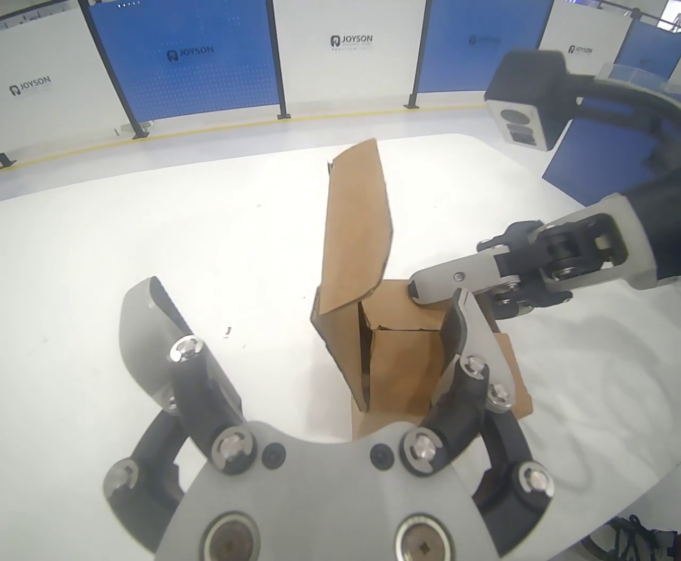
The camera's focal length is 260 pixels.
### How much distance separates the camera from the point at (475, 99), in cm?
288.3 centimeters

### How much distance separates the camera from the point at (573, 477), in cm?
15.3 centimeters

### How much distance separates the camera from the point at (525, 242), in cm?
13.0 centimeters

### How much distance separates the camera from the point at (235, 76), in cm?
238.4 centimeters

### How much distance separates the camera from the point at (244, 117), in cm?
265.7 centimeters

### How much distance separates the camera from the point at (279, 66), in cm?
239.0 centimeters

